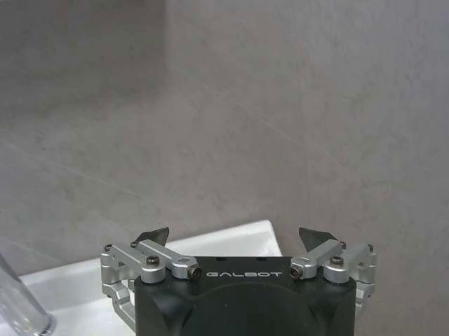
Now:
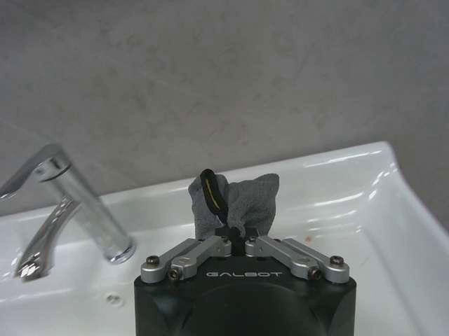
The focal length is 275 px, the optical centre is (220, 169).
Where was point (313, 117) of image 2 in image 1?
[213, 202]
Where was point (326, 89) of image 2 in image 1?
[220, 183]
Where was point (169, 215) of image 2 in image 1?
[91, 291]
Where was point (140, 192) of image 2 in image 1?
[64, 270]
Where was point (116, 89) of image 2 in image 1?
[47, 182]
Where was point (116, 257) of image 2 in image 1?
out of view
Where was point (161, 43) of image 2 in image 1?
[89, 149]
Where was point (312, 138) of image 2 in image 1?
[214, 218]
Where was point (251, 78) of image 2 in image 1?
[162, 174]
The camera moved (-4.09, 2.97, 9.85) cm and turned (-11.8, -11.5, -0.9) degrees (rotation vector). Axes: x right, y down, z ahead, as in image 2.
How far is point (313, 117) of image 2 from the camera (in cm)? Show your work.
In image 1: (213, 202)
Lens distortion: small
Corrected for the turn = (213, 202) rotated by (11.8, 11.5, 0.9) degrees = (269, 145)
Shift in x = 269 - 313 = -44 px
Pixels from centre = 269 - 220 = 49 px
Depth = (focal length × move right - pixels from centre × move ahead) / shift = (275 × (-4.09) - 49 × 9.85) / (-44) = (-1124.75 - 482.65) / (-44) = -1607.4 / (-44) = 36.5 cm
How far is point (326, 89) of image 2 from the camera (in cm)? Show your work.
In image 1: (220, 183)
Lens distortion: small
Corrected for the turn = (220, 183) rotated by (11.8, 11.5, 0.9) degrees = (277, 126)
Shift in x = 277 - 326 = -49 px
Pixels from centre = 277 - 220 = 57 px
Depth = (focal length × move right - pixels from centre × move ahead) / shift = (275 × (-4.09) - 57 × 9.85) / (-49) = (-1124.75 - 561.45) / (-49) = -1686.2 / (-49) = 34.4 cm
